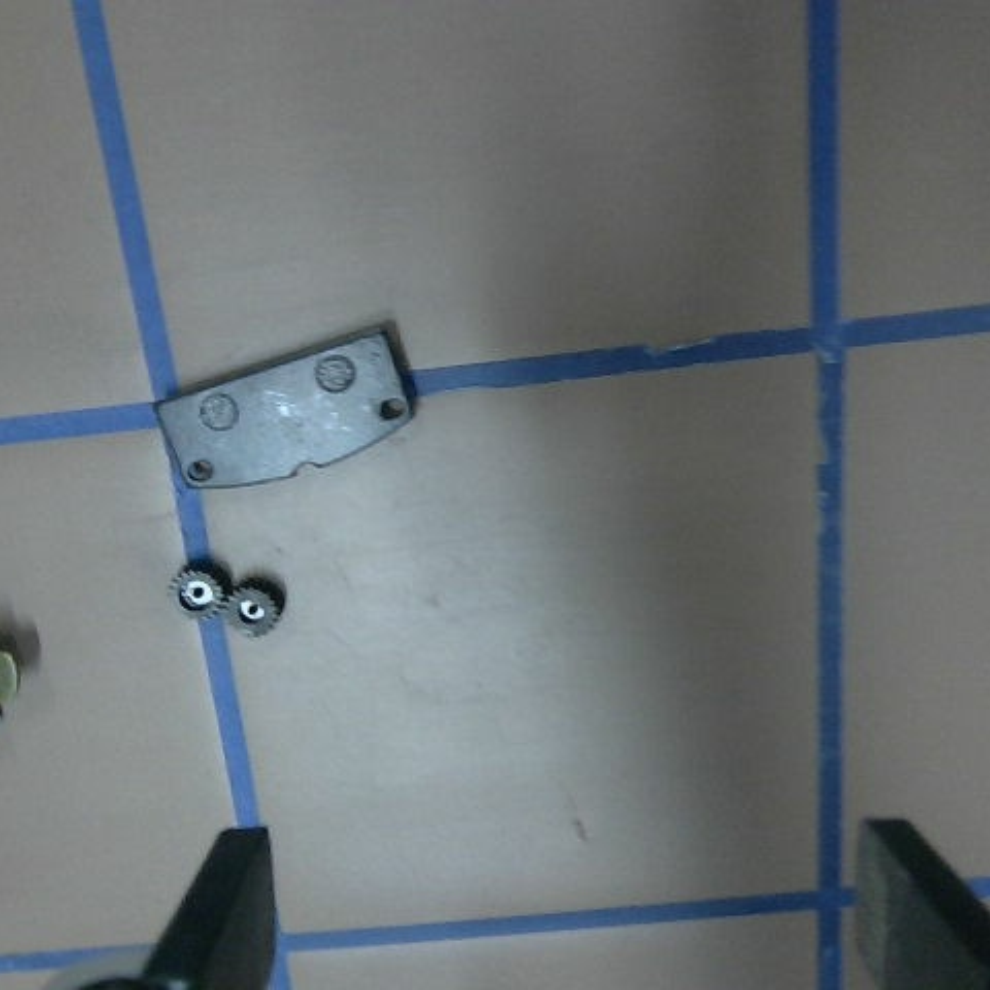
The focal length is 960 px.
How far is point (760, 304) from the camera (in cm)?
34.1
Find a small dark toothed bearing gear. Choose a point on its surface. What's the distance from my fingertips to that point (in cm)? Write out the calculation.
Where the fingertips would meet: pixel (558, 841), depth: about 16.0 cm
Small dark toothed bearing gear: pixel (256, 599), depth: about 36.6 cm
Ahead = object depth - fingertip depth = 36.6 - 16.0 = 20.6 cm
Right of the fingertips: about -9.9 cm
Down from the fingertips: about -1.9 cm
Distance = sqrt(ahead^2 + right^2 + down^2) = sqrt(20.6^2 + (-9.9)^2 + (-1.9)^2) = 22.9 cm
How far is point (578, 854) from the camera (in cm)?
40.5
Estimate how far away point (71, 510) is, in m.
0.368
